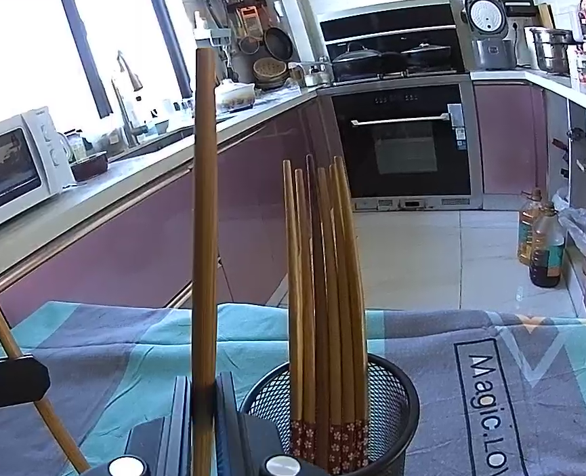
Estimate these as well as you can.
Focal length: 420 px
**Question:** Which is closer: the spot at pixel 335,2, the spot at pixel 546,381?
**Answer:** spot at pixel 546,381

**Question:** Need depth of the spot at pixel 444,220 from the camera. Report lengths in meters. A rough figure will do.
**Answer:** 2.3

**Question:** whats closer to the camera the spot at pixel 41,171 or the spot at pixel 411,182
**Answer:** spot at pixel 41,171

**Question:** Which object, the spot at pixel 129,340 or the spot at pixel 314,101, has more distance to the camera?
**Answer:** spot at pixel 314,101

